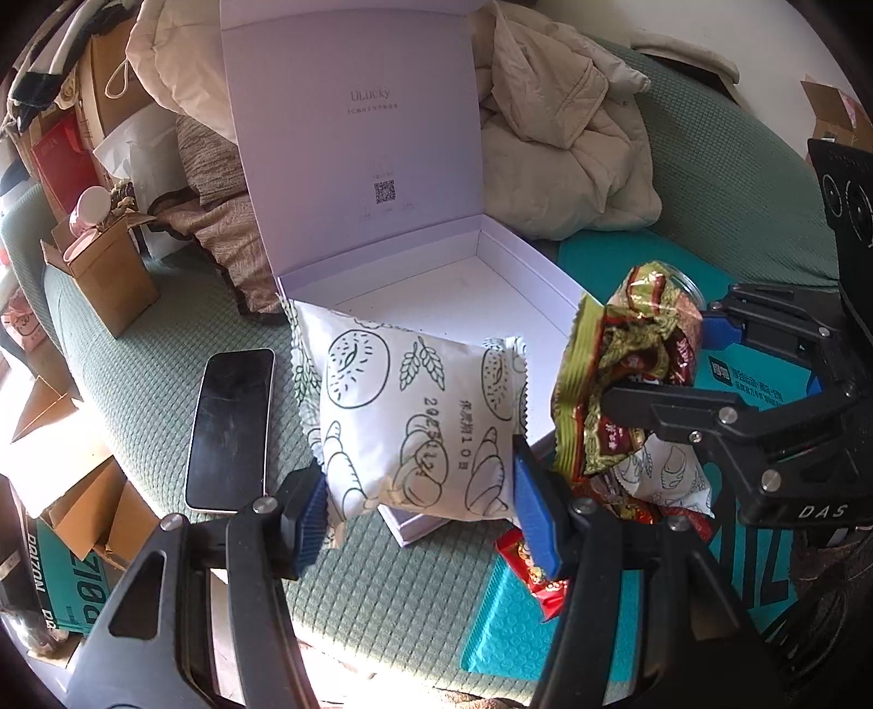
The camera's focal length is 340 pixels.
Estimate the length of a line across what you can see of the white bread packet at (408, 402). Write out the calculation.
True size ~ 5.4 cm
Opposite edges: (408, 510), (409, 330)
Apparent size = sqrt((409 - 408)**2 + (510 - 330)**2) = 180 px
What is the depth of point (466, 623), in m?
0.16
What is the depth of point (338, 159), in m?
0.23
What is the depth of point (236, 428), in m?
0.22
